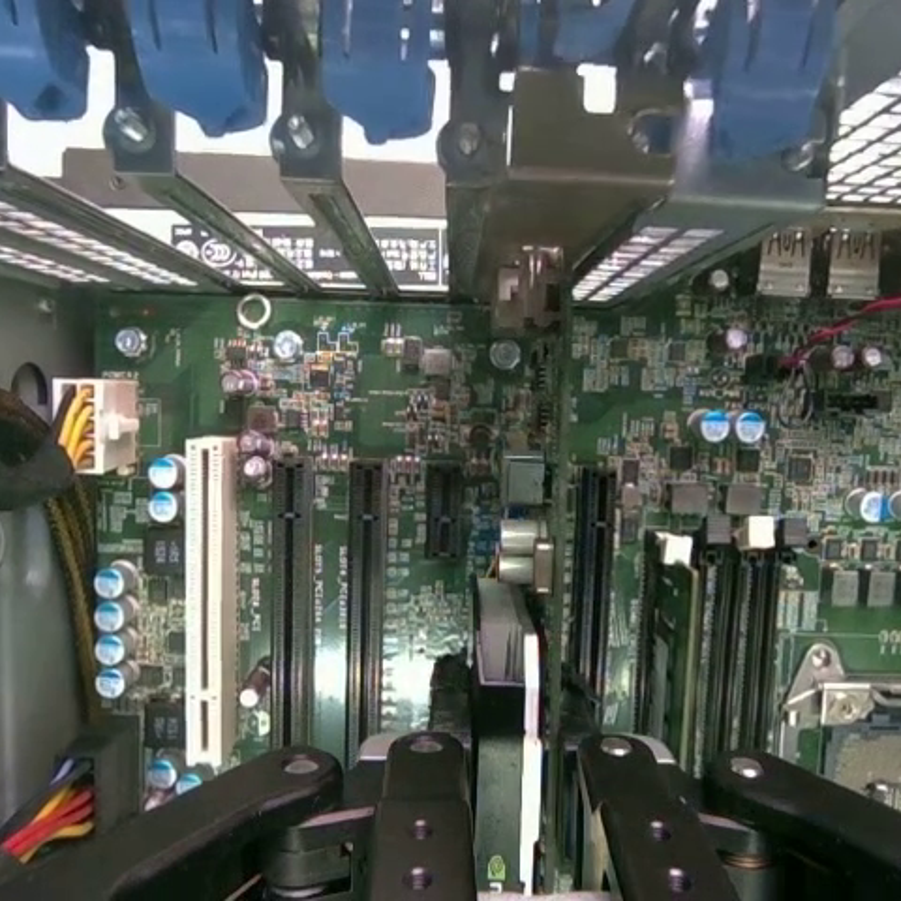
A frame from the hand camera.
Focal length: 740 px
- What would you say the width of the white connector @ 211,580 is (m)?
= 0.014
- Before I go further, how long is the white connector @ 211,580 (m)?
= 0.087
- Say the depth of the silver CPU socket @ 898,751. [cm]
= 21.0
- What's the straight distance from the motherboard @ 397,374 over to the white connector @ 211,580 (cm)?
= 7.3
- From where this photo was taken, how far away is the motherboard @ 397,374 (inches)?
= 7.9
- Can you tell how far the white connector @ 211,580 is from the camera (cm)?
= 19.2
